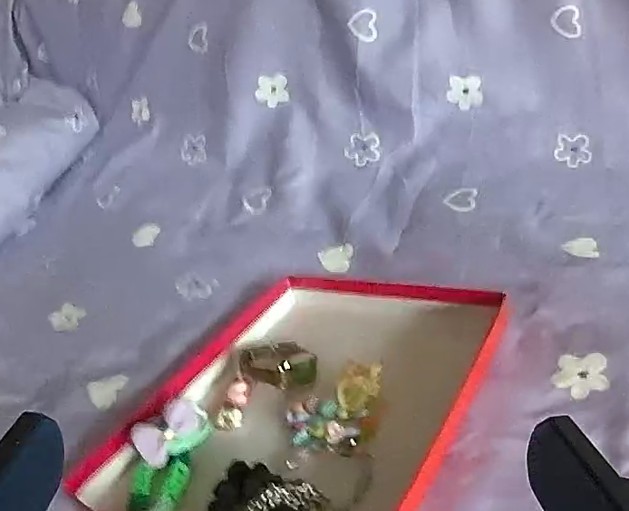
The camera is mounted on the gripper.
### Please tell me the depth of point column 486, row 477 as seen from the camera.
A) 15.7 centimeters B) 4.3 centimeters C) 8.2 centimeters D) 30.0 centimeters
D

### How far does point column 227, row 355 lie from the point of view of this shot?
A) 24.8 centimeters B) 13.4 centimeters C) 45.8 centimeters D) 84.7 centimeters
C

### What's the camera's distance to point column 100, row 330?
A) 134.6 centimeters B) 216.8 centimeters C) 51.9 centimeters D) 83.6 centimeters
C

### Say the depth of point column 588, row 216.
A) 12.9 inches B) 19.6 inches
B

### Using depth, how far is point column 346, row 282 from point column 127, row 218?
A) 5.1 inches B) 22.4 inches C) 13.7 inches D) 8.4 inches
C

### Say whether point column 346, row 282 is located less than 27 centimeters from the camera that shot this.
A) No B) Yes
A

